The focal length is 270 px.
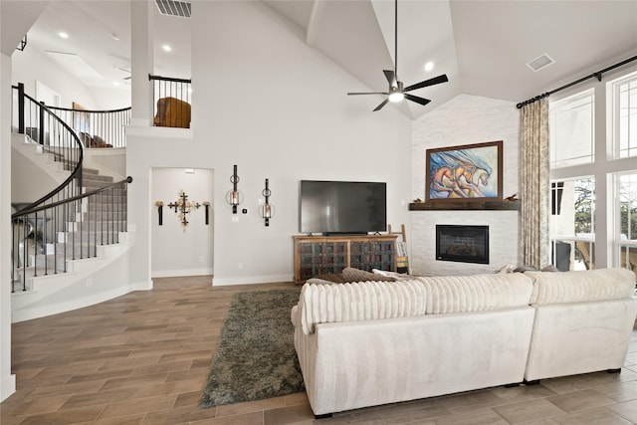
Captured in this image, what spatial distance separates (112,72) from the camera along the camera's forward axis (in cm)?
841

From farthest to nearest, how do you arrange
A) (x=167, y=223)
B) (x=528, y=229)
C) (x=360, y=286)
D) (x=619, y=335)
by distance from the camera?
(x=167, y=223), (x=528, y=229), (x=619, y=335), (x=360, y=286)

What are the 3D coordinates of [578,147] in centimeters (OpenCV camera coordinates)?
(425, -106, 444)

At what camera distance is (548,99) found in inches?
187

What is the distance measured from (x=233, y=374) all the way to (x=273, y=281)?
3156mm

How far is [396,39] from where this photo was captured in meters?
4.29

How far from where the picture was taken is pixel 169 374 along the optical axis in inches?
90.9

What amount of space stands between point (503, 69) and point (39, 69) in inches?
430

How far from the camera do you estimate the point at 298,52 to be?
571 cm

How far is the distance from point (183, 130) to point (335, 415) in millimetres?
5060

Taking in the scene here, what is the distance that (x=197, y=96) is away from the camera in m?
5.18

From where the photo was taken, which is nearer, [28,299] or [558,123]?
[28,299]

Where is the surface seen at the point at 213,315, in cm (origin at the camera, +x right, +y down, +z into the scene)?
(-142, 139, 369)

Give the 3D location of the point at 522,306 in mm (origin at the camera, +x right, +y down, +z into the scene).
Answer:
(1544, 710, 2062)

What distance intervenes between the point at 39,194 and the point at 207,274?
131 inches

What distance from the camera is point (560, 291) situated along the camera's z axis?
212cm

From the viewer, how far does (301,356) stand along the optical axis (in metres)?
2.17

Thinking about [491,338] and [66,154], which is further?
[66,154]

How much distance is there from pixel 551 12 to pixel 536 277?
358cm

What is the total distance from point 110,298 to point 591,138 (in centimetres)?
802

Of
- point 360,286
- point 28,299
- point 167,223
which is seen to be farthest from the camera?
point 167,223

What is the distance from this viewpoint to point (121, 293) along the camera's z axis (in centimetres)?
459
